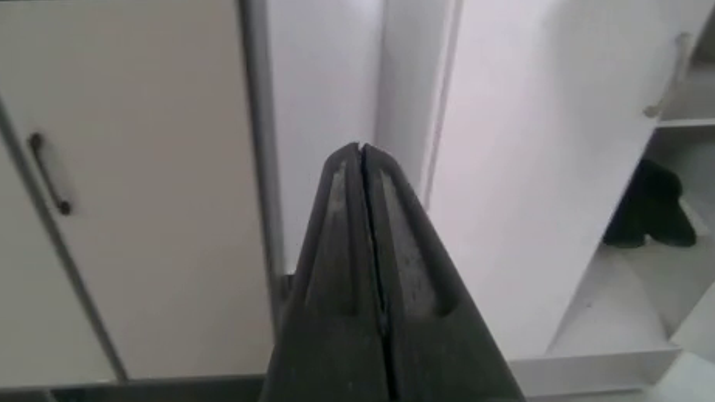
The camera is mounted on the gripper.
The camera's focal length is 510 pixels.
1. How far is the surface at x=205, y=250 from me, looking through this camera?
59.7 centimeters
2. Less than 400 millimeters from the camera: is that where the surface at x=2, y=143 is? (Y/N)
N
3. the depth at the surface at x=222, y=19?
42.8 centimeters
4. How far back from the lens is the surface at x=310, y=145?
81.9 centimeters
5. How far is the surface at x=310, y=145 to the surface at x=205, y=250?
28.9 centimeters
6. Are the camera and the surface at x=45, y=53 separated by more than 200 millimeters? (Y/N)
Y
